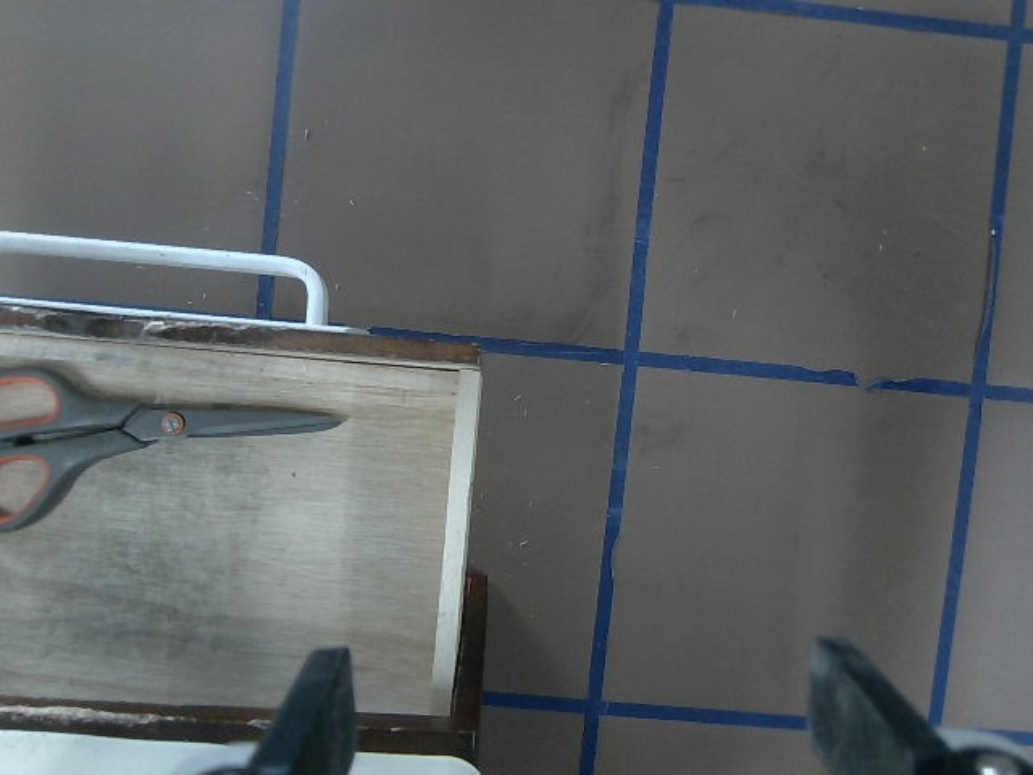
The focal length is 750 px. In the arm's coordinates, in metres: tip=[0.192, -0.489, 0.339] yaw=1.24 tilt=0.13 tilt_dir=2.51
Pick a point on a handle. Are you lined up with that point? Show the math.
Handle: at (16, 242)
Where the gripper would land: (524, 485)
Offset right in the picture ≈ -0.230 m
Offset up in the picture ≈ 0.134 m
Picture right, in the arm's axes = (cos(yaw), sin(yaw)) = (cos(1.24), sin(1.24)) = (0.325, 0.946)
Picture up, in the arm's axes = (-sin(yaw), cos(yaw)) = (-0.946, 0.325)
Move = offset right * picture right + offset up * picture up = -0.230 * (0.325, 0.946) + 0.134 * (-0.946, 0.325) = (-0.202, -0.174) m
New position = tip + move = (0.192, -0.489) + (-0.202, -0.174) = (-0.010, -0.663) m
Length of the move = sqrt((-0.202)^2 + (-0.174)^2) = 0.267 m
Lined up (within 0.02 m)? 0.267 >= 0.02, so no
